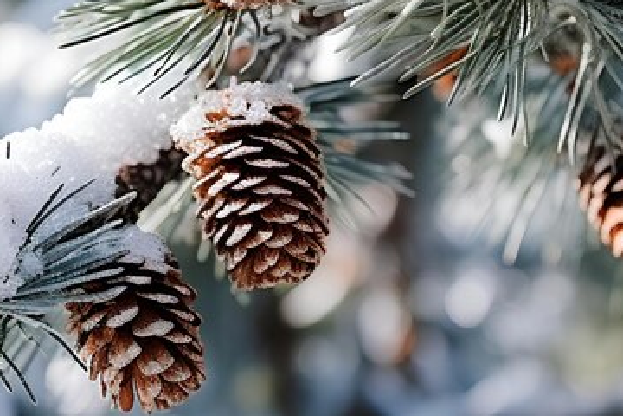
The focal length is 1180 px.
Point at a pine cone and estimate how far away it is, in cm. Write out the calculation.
Pixel: (258, 184)
Edge pixels: (234, 89), (282, 283)
Apparent size = √((282 − 234)² + (283 − 89)²) = 200 px
True size ≈ 5.9 cm
Depth = focal length × true size ÷ apparent size = 1180 × 5.9 ÷ 200 = 34.8 cm
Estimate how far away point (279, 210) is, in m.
0.343
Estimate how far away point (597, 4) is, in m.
0.327
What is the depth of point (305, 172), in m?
0.353
